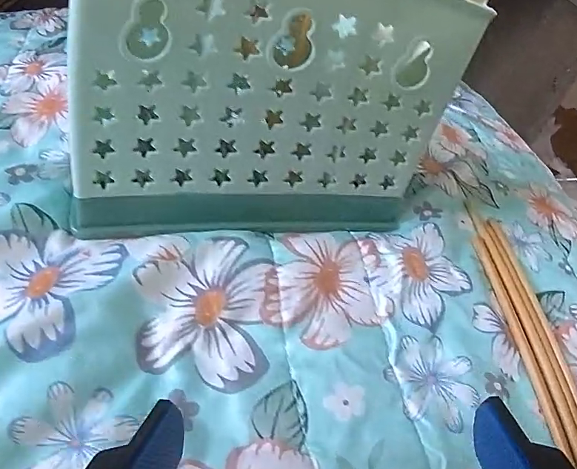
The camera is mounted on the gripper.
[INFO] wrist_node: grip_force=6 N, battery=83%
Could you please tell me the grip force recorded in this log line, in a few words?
6 N

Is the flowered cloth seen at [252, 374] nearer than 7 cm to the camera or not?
no

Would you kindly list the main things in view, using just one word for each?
Holder, sticks, cloth, gripper

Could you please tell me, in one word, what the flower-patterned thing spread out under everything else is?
Cloth

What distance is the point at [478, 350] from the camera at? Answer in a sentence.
It's roughly 22.0 cm from the lens.

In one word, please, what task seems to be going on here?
Tidying

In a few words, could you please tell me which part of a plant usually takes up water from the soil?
The roots

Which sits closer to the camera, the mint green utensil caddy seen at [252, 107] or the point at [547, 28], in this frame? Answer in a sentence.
Pretty sure it's the mint green utensil caddy seen at [252, 107].

